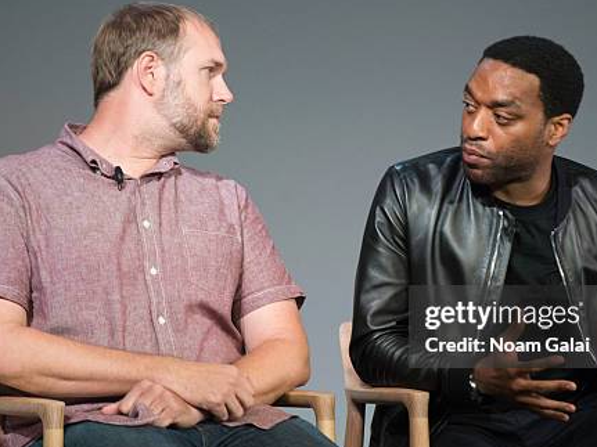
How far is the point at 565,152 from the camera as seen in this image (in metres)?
9.47

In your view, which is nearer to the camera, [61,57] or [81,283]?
[81,283]

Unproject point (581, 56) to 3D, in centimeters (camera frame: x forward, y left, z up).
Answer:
(958, -98, 58)

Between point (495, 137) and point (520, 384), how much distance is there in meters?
0.80

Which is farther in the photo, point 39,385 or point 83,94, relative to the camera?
point 83,94

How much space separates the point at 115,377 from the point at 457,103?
4.05m

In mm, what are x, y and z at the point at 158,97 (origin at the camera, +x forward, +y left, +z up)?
(6243, 314, 283)

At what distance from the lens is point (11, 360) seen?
5.54 meters

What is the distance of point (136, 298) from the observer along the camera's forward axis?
19.5ft

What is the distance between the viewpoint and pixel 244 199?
6475 millimetres

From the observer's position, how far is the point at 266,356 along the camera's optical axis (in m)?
6.11

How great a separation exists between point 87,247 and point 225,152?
3.43 meters

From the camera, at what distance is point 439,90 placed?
949 cm

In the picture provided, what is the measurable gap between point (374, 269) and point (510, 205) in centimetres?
48

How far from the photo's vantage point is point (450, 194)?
23.2ft

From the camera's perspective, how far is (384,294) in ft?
22.2

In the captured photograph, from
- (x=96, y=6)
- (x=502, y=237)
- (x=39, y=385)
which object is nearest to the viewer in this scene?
(x=39, y=385)

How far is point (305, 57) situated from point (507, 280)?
2.68m

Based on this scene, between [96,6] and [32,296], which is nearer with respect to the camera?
[32,296]

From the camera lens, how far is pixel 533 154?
700 cm

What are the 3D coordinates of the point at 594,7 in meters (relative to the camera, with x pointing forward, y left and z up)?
(9.58, -1.02, 0.75)

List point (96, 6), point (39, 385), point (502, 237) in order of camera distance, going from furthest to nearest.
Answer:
point (96, 6) → point (502, 237) → point (39, 385)

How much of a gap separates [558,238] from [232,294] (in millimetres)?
1131
